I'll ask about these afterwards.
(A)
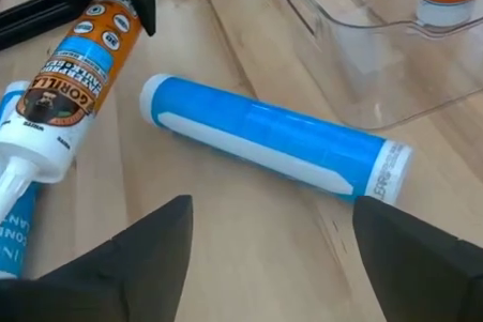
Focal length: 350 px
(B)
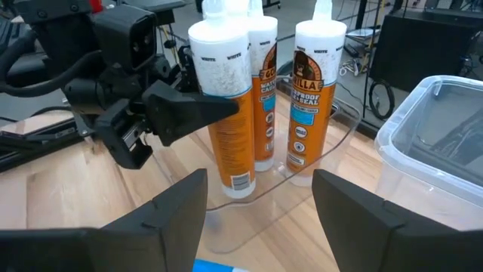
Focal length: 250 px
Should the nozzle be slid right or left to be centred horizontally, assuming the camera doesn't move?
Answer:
left
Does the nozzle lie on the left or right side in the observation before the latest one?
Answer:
left
